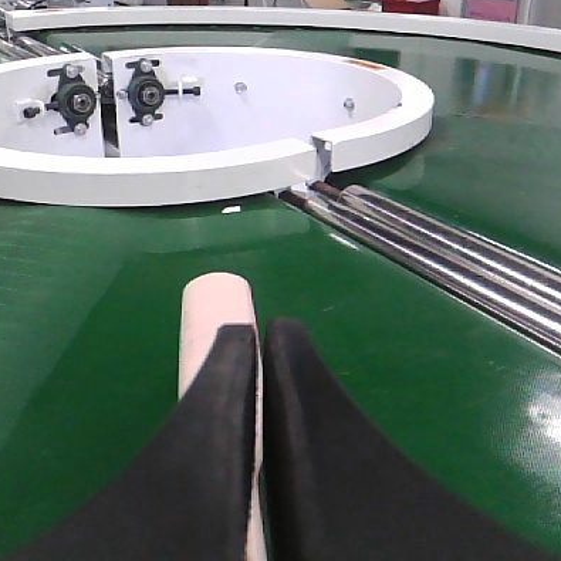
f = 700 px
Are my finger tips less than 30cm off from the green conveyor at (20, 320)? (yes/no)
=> No
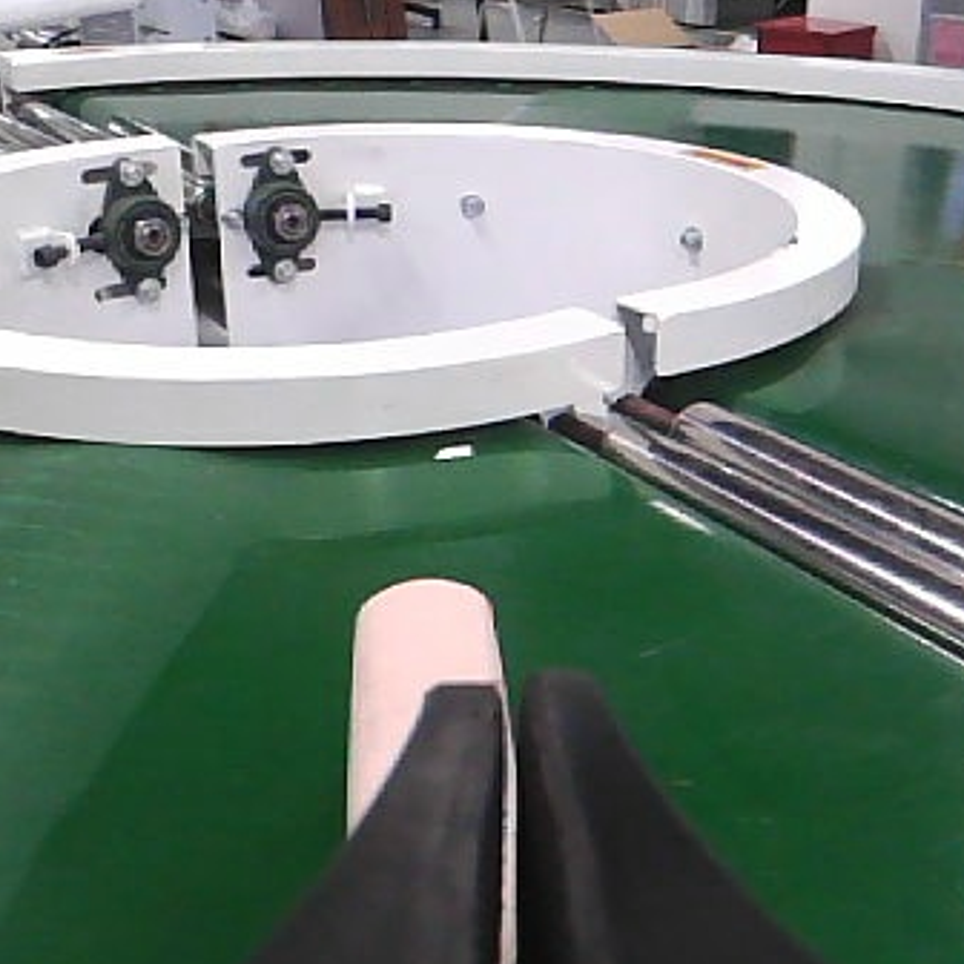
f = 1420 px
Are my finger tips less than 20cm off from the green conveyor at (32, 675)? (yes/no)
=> No
